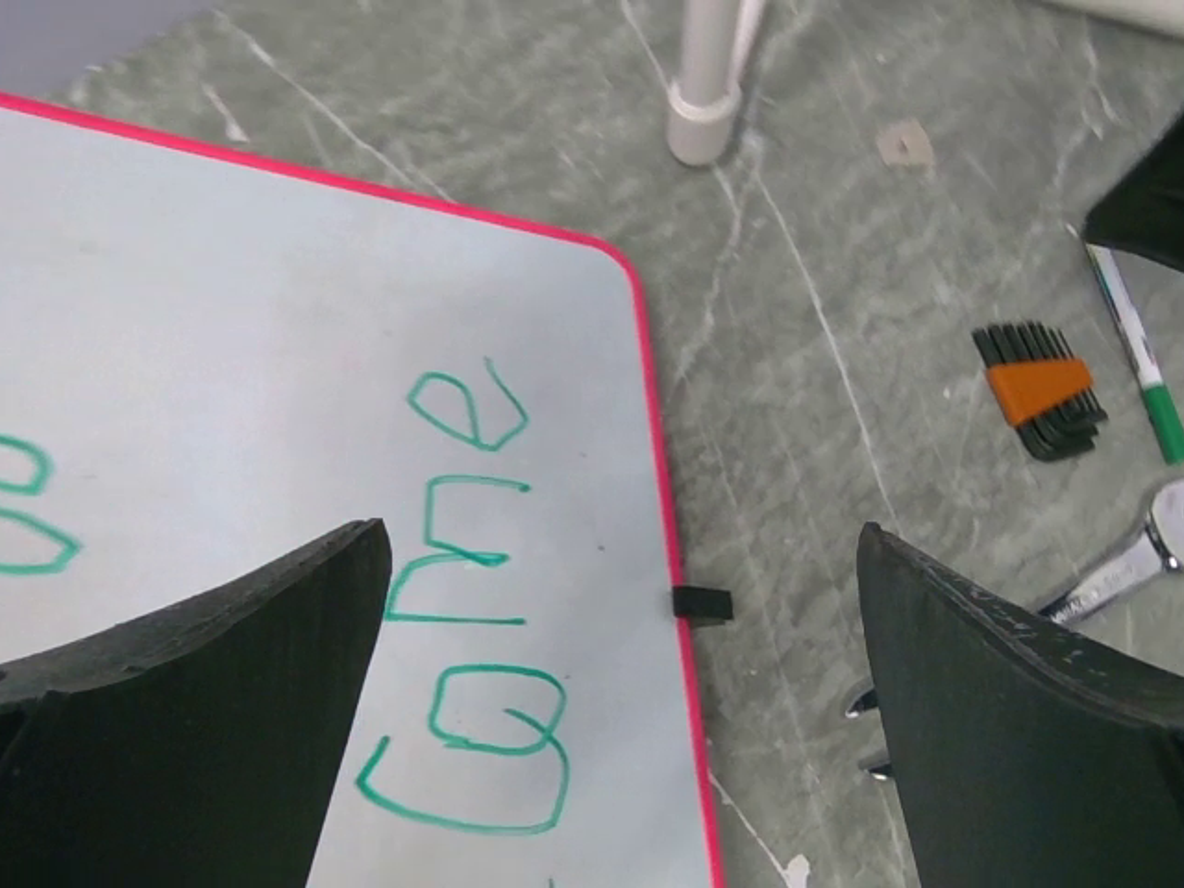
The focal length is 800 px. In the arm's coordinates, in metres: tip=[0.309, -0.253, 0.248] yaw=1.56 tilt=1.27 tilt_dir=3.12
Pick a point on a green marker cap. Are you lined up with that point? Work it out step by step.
Green marker cap: at (1160, 402)
Where the gripper would land if lowered straight down: (625, 661)
Gap right in the picture ≈ 0.270 m
Gap up in the picture ≈ 0.136 m
Picture right, in the arm's axes = (cos(yaw), sin(yaw)) = (cos(1.56), sin(1.56)) = (0.011, 1.000)
Picture up, in the arm's axes = (-sin(yaw), cos(yaw)) = (-1.000, 0.011)
Move = gap right × picture right + gap up × picture up = 0.270 × (0.011, 1.000) + 0.136 × (-1.000, 0.011) = (-0.133, 0.271) m
New position = tip + move = (0.309, -0.253) + (-0.133, 0.271) = (0.176, 0.018) m
Distance to move = √((-0.133)² + 0.271²) = 0.302 m
Lined up (within 0.02 m)? 0.302 ≥ 0.02, so no
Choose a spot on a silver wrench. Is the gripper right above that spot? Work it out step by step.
Silver wrench: at (1160, 550)
Where the gripper would land if lowered straight down: (625, 661)
Gap right in the picture ≈ 0.255 m
Gap up in the picture ≈ 0.059 m
Picture right, in the arm's axes = (cos(yaw), sin(yaw)) = (cos(1.56), sin(1.56)) = (0.011, 1.000)
Picture up, in the arm's axes = (-sin(yaw), cos(yaw)) = (-1.000, 0.011)
Move = gap right × picture right + gap up × picture up = 0.255 × (0.011, 1.000) + 0.059 × (-1.000, 0.011) = (-0.056, 0.256) m
New position = tip + move = (0.309, -0.253) + (-0.056, 0.256) = (0.253, 0.003) m
Distance to move = √((-0.056)² + 0.256²) = 0.262 m
Lined up (within 0.02 m)? 0.262 ≥ 0.02, so no
